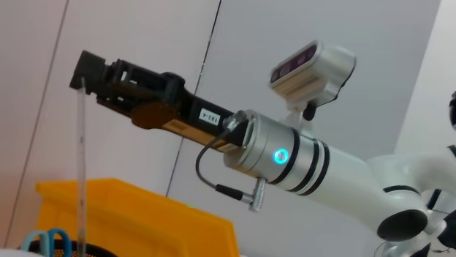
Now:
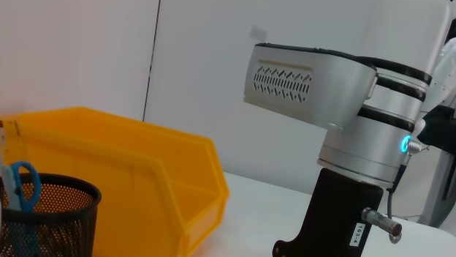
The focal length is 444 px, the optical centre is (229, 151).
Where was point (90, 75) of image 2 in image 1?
[125, 149]
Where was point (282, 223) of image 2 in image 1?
out of view
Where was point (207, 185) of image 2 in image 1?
out of view
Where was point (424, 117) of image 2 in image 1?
[445, 218]
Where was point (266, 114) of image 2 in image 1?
[286, 200]
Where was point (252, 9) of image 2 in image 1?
[281, 101]
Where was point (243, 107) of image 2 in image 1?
[264, 192]
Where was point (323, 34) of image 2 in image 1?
[346, 130]
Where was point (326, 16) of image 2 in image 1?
[350, 115]
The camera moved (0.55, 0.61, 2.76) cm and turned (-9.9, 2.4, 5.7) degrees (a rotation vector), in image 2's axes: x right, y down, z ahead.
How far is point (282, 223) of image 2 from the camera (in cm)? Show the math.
In image 1: out of view, so can't triangulate
Depth ≈ 62.9 cm
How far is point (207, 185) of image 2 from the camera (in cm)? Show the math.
In image 1: out of view, so can't triangulate
Depth ≈ 51.6 cm
